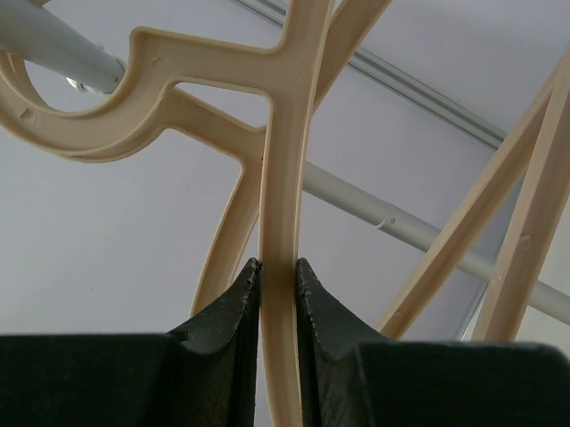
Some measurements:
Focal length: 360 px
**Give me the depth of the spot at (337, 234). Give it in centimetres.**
67.2

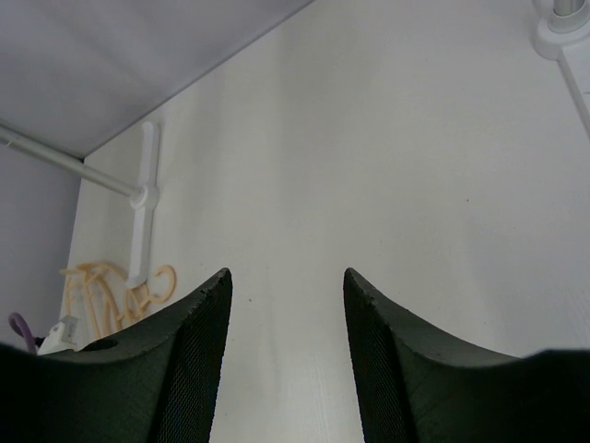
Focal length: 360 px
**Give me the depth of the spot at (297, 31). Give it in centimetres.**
64.7

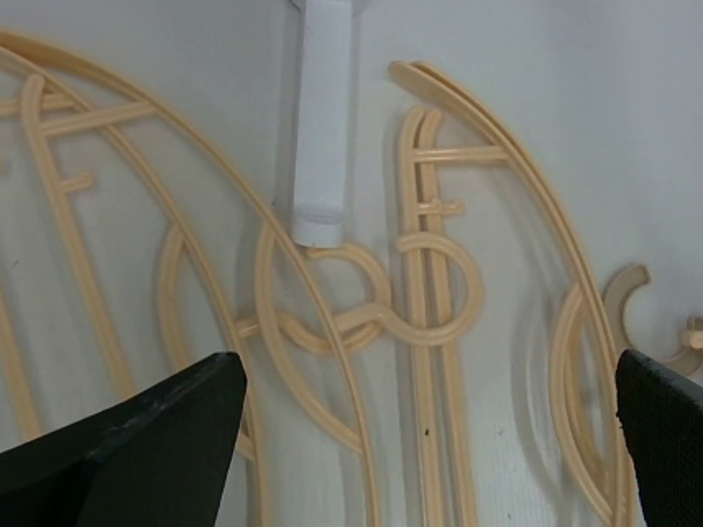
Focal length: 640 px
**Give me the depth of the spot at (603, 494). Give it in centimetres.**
35.5

